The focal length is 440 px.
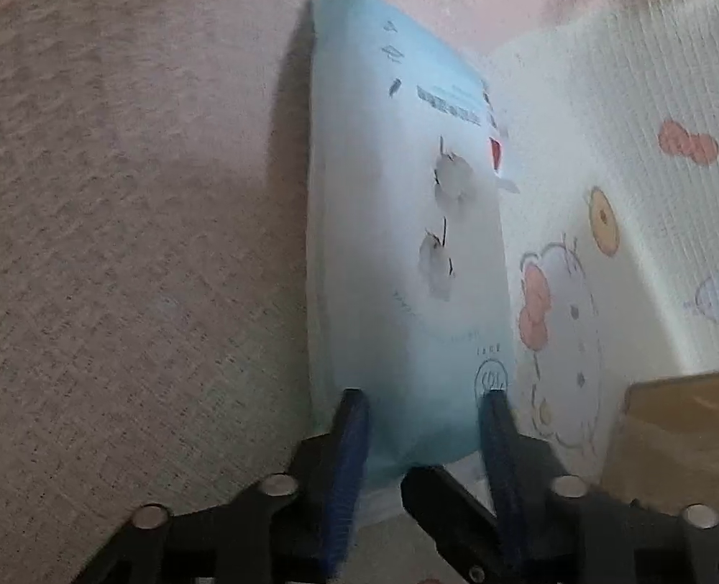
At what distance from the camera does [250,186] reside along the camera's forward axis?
0.14 meters

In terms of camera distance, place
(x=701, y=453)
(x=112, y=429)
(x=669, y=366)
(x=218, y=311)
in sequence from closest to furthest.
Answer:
(x=112, y=429), (x=218, y=311), (x=701, y=453), (x=669, y=366)

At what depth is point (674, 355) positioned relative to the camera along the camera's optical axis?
384 mm

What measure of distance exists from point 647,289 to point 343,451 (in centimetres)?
38.5

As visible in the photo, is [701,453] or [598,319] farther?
[598,319]

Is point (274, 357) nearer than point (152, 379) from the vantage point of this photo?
No

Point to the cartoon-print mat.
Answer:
(44,242)

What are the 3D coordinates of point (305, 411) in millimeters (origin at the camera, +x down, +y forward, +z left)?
(40, 147, 19)

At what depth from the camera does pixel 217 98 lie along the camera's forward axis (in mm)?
131

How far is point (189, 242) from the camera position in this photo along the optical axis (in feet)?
0.43

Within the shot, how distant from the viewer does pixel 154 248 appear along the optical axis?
12.4cm

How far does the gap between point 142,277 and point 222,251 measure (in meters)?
0.03

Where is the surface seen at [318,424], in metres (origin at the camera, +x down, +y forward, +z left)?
(0.044, 0.144, 0.015)

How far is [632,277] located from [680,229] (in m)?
0.08

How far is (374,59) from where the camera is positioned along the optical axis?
143 millimetres

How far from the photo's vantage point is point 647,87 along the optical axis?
27.6cm

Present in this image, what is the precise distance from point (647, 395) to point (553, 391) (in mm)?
113

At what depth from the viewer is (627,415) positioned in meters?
0.28
